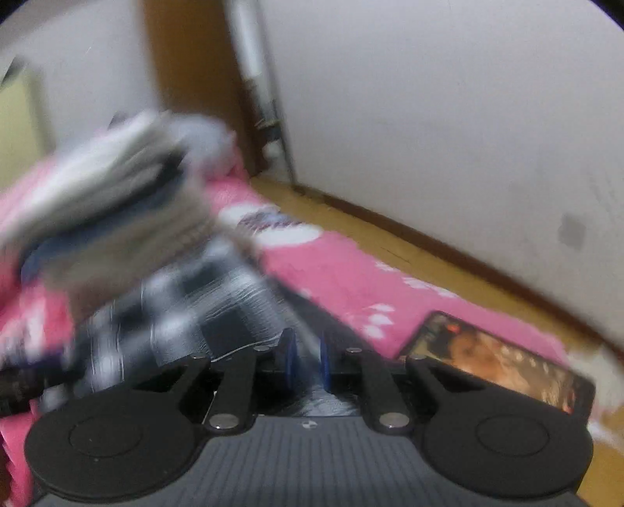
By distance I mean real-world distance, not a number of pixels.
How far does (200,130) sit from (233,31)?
2259mm

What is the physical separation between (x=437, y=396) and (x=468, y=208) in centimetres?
104.0

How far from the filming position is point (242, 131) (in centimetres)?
242.0

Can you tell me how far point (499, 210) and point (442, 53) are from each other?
1.837ft

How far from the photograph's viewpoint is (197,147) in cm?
73.2

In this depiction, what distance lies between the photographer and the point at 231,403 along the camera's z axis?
0.211 ft

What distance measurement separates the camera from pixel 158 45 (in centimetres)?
152.4

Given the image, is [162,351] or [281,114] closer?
[162,351]

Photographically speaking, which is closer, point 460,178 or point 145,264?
point 145,264

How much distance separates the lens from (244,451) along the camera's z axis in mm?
48

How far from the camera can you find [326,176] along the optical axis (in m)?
1.69

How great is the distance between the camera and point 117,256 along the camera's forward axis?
0.861 ft

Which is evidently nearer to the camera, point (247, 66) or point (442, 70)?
point (442, 70)

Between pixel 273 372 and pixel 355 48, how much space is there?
1.34m

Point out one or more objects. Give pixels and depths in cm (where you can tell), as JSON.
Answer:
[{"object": "bedspread", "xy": [332, 269]}, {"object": "wooden floor", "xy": [351, 218], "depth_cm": 161.4}, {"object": "plaid shirt", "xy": [195, 304], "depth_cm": 17.7}, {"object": "phone", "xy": [495, 359]}]

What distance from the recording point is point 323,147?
157.7 cm

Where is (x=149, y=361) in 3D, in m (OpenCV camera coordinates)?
(-0.100, 0.060, 0.155)

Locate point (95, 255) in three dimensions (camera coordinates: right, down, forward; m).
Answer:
(-0.225, -0.011, 0.243)
